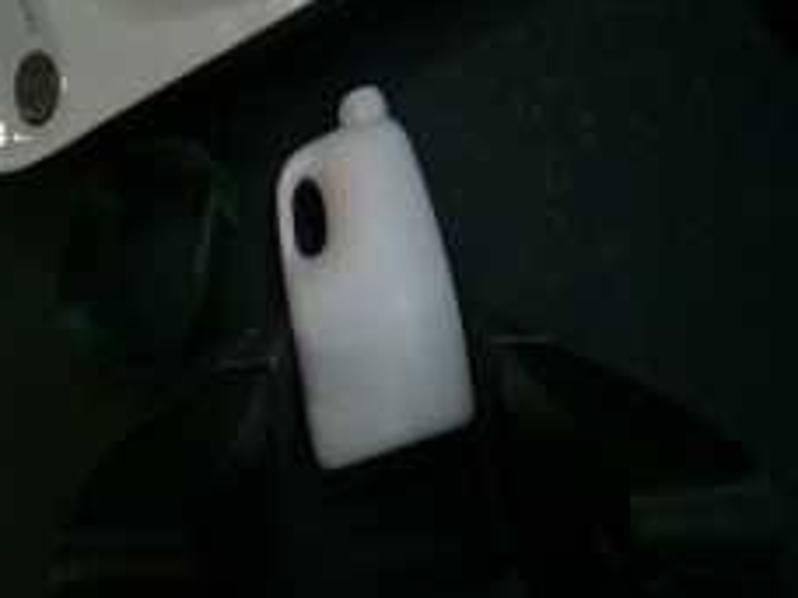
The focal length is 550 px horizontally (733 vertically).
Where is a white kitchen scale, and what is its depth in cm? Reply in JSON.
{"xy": [36, 19], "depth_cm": 13.3}
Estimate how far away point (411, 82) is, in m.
0.17
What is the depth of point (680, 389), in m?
0.15
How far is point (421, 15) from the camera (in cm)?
16.8
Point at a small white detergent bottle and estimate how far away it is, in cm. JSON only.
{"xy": [376, 323], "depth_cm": 12.7}
